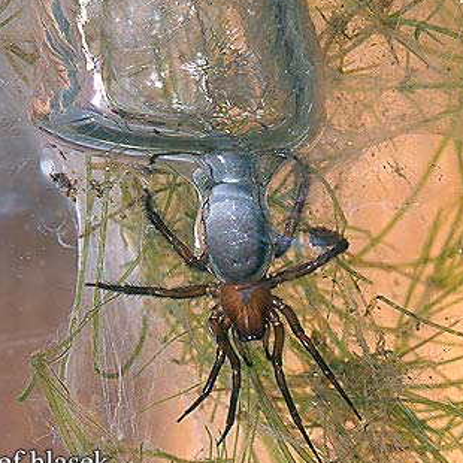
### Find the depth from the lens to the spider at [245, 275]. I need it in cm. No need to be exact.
roughly 10 centimetres

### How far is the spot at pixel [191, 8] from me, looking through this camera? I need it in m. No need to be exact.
roughly 0.09 metres

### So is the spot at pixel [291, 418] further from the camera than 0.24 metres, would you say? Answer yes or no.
no

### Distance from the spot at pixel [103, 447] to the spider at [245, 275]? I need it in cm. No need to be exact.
roughly 2 centimetres

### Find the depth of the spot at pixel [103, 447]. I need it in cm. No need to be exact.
roughly 11 centimetres

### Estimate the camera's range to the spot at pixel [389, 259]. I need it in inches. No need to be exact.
roughly 4 inches

